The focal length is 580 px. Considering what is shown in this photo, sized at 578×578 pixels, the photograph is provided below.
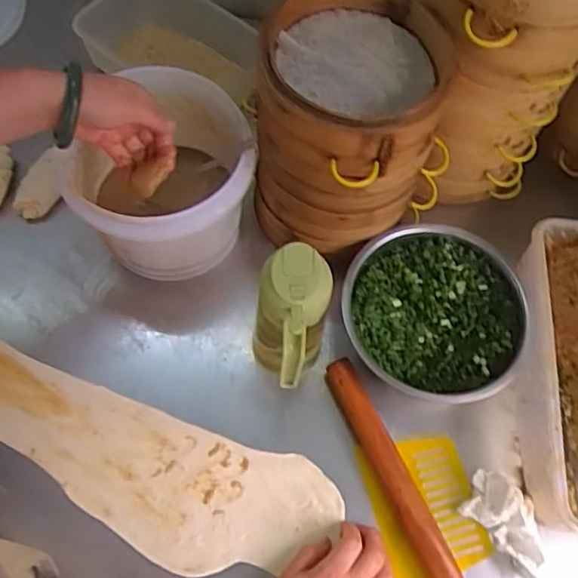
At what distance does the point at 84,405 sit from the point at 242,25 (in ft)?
1.660

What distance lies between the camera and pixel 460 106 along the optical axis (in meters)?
0.577

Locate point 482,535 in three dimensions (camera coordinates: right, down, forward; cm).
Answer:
(19.2, 24.5, 57.5)

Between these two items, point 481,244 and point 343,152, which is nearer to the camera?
point 343,152

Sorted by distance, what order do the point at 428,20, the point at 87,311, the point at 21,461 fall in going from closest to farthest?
the point at 428,20 < the point at 21,461 < the point at 87,311

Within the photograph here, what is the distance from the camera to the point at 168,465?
0.585 m

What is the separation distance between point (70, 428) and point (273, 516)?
0.224 m

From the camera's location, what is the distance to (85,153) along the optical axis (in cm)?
62.0

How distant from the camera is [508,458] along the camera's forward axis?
618mm

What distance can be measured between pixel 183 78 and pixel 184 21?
23.5 centimetres

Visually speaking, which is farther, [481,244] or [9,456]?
[481,244]

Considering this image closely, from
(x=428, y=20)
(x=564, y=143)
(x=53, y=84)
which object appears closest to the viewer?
(x=53, y=84)

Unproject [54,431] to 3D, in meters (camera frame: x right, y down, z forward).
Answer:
(-0.238, 0.145, 0.589)

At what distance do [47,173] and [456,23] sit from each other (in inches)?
18.61

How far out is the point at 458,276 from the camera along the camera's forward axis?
0.641 m

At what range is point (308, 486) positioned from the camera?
58.7 cm

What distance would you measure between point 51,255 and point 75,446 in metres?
0.220

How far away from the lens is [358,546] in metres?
0.528

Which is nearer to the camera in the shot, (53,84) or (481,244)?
(53,84)

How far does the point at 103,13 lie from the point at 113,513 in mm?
654

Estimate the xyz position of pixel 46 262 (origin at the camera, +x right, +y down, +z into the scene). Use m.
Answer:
(-0.278, -0.031, 0.663)

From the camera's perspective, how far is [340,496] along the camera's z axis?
0.588 metres

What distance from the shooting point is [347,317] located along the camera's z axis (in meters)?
0.617
